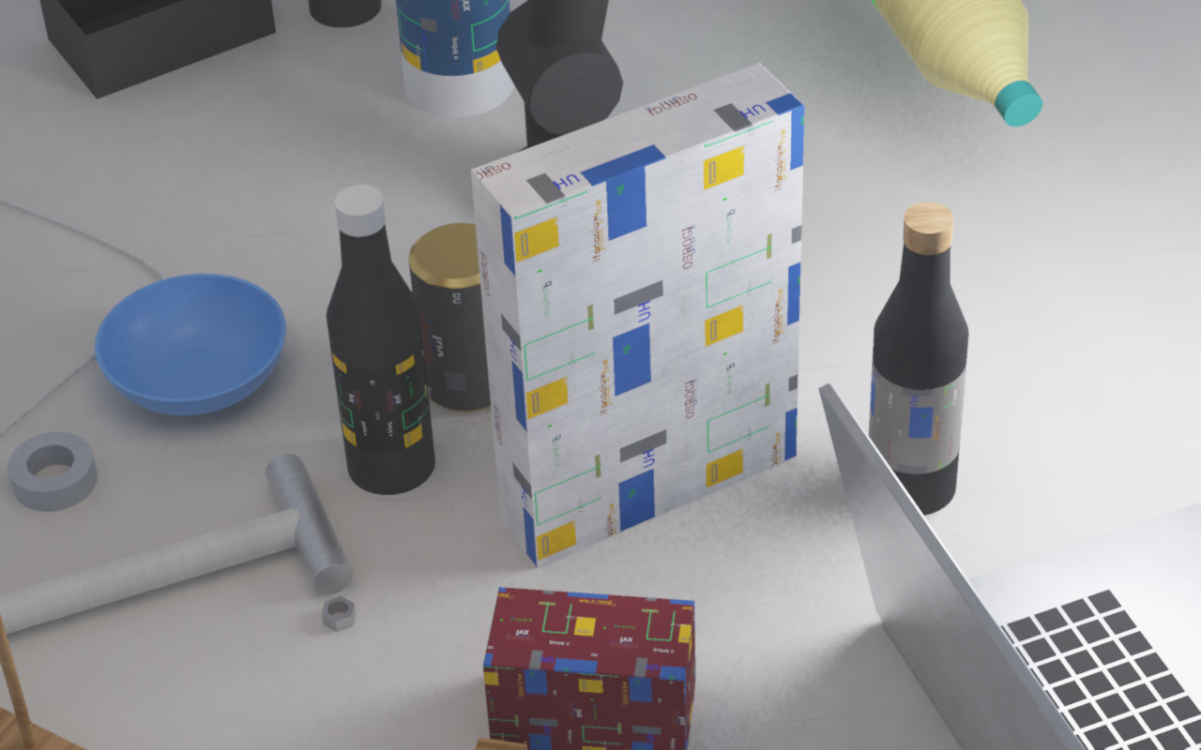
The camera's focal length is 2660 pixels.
how far is the surface at x=401, y=734 from the can at x=451, y=316 in real life
Estimated: 1.0 feet.
How much distance lies between the bowl at x=191, y=343 and the box at x=590, y=670, point to point?
I get 1.6 feet.
Check: the bowl at x=191, y=343 nearer than 4 feet to camera?
no
From this vantage point, how far off is the box at x=590, y=670?
5.1 feet from the camera.
Distance from the surface at x=793, y=298 to the hammer at x=200, y=556?
Roughly 1.4 feet.
How far is the hammer at x=200, y=556 from me, looking through this camera?
Depth: 5.6 feet.
